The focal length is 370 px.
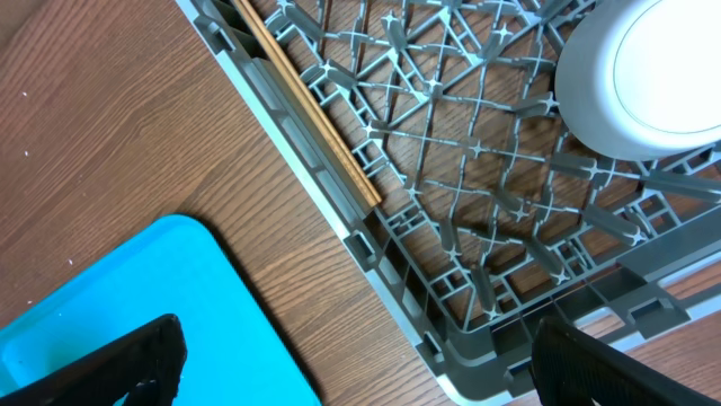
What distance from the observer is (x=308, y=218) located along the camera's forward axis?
14.86 inches

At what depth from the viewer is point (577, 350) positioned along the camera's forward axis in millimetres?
77

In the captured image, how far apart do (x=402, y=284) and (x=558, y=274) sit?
0.133 metres

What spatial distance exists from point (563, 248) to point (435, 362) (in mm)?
161

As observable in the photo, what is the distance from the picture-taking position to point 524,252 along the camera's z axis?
0.341 metres

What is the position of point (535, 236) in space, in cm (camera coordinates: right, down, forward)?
(16.3, 3.2, 33.2)

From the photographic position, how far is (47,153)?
0.428 metres

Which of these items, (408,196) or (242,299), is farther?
(242,299)

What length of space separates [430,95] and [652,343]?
0.306 m

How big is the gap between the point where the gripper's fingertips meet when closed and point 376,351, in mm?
322

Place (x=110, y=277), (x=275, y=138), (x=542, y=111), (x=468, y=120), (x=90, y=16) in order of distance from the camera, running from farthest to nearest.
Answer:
(x=110, y=277) → (x=90, y=16) → (x=468, y=120) → (x=542, y=111) → (x=275, y=138)

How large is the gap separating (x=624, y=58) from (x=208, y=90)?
0.350 meters

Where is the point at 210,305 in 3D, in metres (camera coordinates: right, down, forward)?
(-0.169, 0.119, 0.419)

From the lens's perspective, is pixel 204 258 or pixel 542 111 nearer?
pixel 542 111

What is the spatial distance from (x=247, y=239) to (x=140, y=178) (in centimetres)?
14.2

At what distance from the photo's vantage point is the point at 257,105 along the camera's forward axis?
0.258 m

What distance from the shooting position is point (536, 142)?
32.1 cm

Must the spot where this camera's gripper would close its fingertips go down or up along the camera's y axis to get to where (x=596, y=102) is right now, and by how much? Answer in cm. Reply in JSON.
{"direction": "up", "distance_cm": 9.8}

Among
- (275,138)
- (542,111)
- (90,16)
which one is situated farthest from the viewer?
(90,16)

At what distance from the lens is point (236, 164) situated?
0.382 meters

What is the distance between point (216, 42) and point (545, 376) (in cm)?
28.0

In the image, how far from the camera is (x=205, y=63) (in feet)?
1.210

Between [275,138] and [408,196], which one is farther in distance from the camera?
[408,196]

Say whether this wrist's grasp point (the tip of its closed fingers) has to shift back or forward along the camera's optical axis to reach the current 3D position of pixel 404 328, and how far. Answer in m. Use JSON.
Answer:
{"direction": "forward", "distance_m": 0.172}

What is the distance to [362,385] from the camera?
0.401m

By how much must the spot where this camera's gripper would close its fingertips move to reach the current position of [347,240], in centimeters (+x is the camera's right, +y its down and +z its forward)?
(-0.7, -0.7, 16.9)

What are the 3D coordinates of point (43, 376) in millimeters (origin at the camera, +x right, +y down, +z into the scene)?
(-427, 237, 493)
